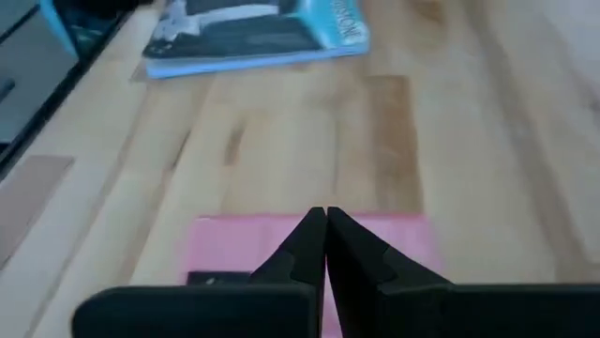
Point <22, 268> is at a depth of 19.4 cm.
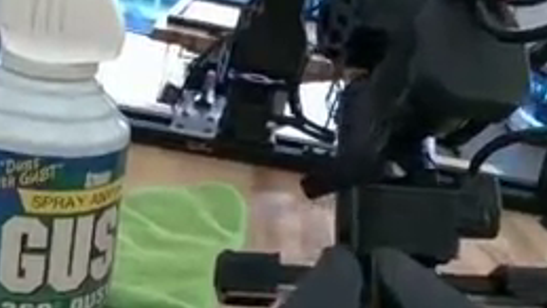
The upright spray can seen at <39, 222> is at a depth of 21.6 cm.
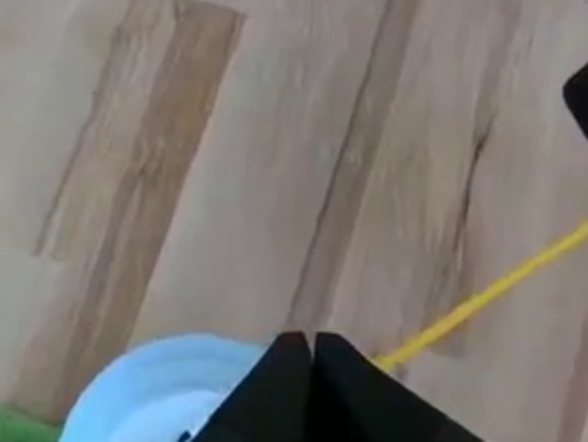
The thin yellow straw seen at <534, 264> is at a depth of 30.7 cm.
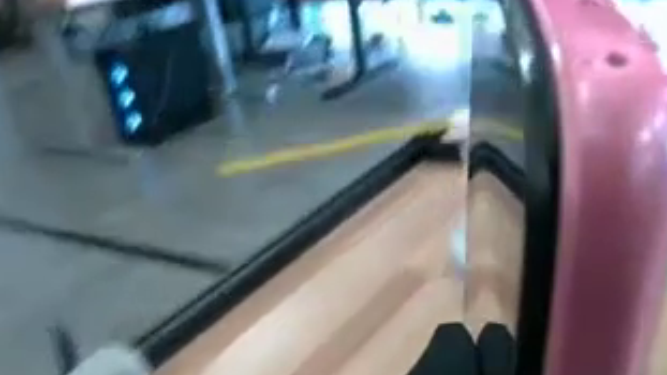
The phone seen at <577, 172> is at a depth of 4.8 cm.
